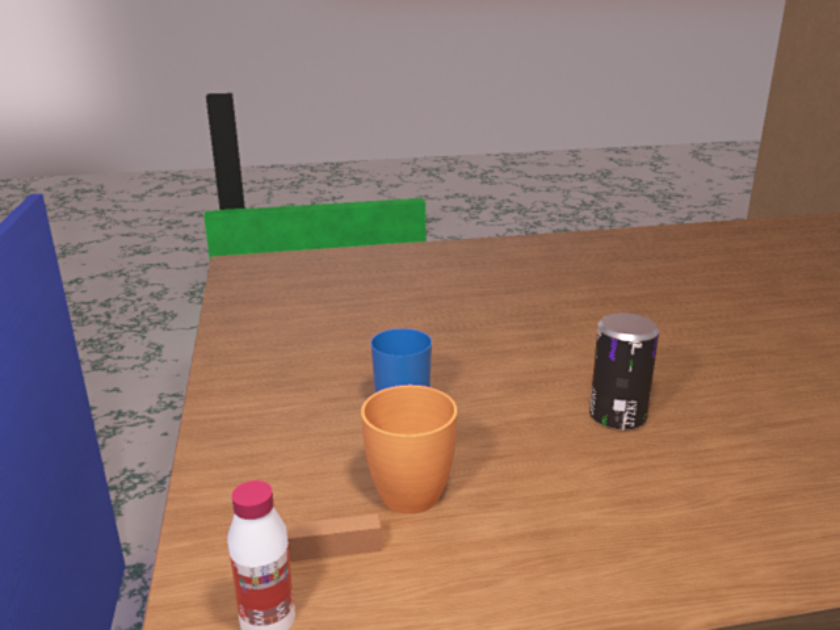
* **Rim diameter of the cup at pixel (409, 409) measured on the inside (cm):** 8.6
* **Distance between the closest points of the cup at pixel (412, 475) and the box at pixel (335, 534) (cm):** 2.9
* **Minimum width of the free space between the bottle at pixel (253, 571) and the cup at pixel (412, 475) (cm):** 12.7
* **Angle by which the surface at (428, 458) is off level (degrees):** 87
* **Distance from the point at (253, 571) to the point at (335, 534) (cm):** 11.4
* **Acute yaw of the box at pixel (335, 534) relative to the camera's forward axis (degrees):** 81
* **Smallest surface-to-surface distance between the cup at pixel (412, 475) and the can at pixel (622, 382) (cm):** 20.2
